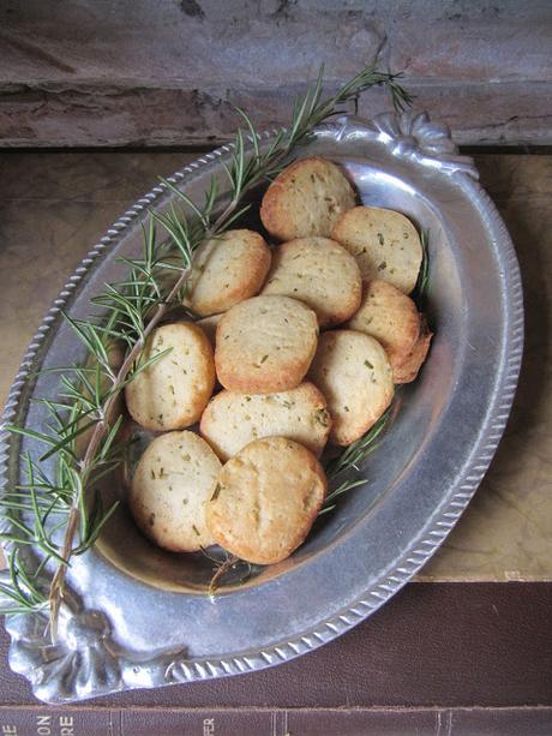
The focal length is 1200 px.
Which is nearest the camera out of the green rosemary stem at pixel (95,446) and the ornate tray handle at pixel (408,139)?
The green rosemary stem.
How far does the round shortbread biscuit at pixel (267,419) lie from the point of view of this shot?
490 mm.
